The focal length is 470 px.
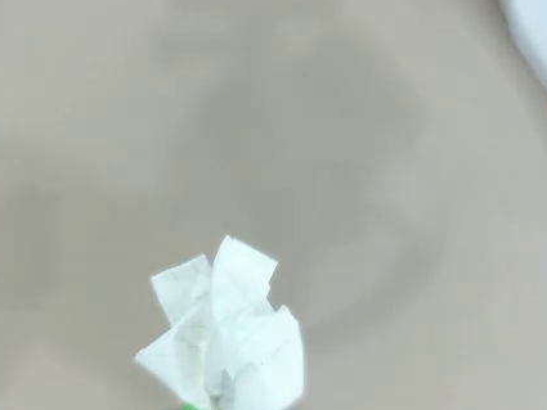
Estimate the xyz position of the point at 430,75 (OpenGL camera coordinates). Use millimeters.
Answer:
(86, 72, -240)

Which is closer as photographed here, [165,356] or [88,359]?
[165,356]

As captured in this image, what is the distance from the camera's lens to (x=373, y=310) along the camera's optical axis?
0.278 meters

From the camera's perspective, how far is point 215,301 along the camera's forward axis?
124mm

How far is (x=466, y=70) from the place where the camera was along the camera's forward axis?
24.1 centimetres

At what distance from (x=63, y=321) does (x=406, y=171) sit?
22.0 centimetres

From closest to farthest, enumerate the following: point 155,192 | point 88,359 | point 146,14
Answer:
point 146,14, point 155,192, point 88,359

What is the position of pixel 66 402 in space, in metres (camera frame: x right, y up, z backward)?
(-0.139, -0.133, -0.274)

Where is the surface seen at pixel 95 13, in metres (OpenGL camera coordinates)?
(-0.088, 0.100, -0.213)

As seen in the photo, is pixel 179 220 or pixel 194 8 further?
pixel 179 220

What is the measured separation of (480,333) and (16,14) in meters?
0.346

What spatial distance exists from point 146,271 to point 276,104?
11.7cm

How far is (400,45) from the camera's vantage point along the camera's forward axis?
234mm

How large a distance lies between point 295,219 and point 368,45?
0.102 meters

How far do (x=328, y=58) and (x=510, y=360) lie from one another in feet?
0.819

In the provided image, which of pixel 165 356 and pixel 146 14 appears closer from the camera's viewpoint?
pixel 165 356

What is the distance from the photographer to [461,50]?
238mm

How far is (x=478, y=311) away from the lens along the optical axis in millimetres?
288

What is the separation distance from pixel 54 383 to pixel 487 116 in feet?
1.044

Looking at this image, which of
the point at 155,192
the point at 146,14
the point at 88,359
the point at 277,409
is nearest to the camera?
the point at 277,409

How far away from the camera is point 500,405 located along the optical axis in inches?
12.49

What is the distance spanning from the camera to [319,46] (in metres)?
0.231

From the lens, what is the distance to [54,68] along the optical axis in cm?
21.8
